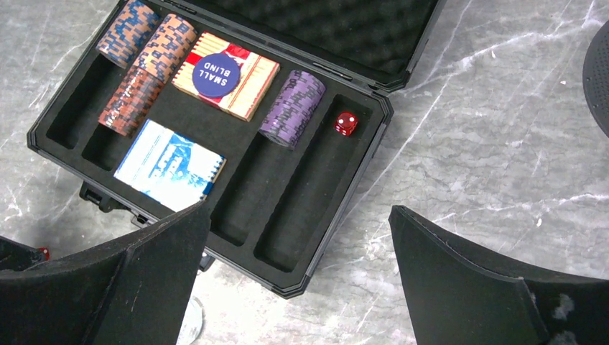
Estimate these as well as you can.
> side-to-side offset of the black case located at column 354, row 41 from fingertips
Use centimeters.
right: 4.8
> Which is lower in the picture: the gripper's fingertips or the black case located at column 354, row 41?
the gripper's fingertips
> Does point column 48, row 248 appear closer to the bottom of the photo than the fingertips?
yes
